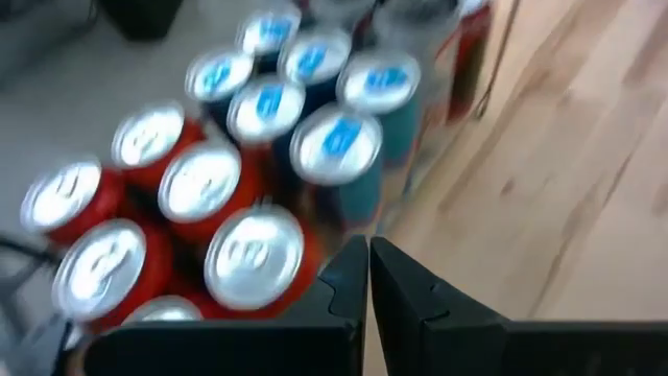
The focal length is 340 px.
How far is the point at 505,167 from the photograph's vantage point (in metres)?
0.370

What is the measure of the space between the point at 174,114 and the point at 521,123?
0.367 m

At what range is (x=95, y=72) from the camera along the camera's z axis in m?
2.032

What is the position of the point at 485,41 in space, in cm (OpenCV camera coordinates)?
(12.3, -12.4, 27.8)

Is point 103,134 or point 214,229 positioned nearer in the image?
point 214,229

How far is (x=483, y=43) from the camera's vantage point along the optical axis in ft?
0.909

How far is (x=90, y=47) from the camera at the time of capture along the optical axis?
217.4 centimetres

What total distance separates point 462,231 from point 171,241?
26.7cm

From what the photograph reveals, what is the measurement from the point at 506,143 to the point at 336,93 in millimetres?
252

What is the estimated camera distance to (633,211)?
1.065 ft

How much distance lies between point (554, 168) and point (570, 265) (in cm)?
10.7

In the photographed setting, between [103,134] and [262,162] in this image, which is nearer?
[262,162]

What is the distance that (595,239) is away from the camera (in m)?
0.318

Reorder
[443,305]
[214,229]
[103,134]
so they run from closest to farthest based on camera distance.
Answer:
1. [443,305]
2. [214,229]
3. [103,134]

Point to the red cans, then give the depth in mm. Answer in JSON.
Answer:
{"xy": [251, 256], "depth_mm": 183}

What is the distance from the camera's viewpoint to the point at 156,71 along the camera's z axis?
6.359ft

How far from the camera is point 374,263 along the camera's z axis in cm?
8.8

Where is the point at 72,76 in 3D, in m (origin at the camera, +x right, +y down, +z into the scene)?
(-1.623, -0.703, 2.052)
